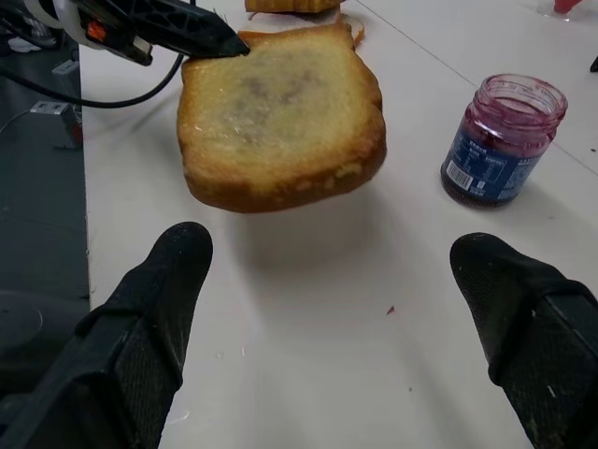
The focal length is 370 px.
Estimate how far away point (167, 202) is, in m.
0.27
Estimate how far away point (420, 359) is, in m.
0.20
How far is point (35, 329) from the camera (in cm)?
32.1
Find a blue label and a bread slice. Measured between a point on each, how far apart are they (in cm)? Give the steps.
Blue label: pixel (492, 175), depth ~ 24.4 cm
Bread slice: pixel (281, 130), depth ~ 18.9 cm
Gap across the image ~ 13.9 cm
Depth gap = 24.4 - 18.9 = 5.5 cm
Distance = sqrt(gap across the image**2 + depth gap**2) = sqrt(13.9**2 + 5.5**2) = 14.9 cm
